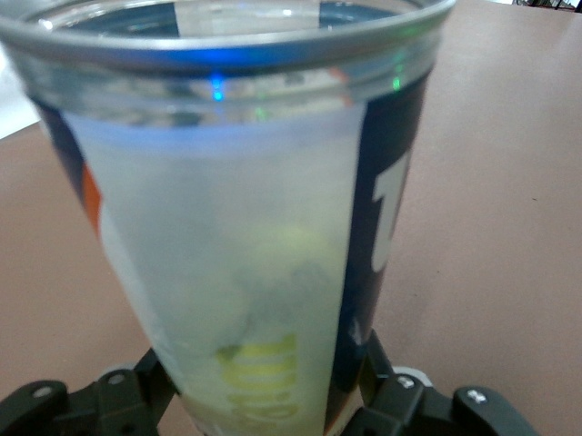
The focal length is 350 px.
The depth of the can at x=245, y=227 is 6.2 centimeters.
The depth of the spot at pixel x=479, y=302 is 26.5 centimeters.
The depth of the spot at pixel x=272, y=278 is 7.0 centimeters.
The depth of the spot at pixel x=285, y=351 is 8.2 centimeters.
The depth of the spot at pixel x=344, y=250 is 8.6 centimeters.
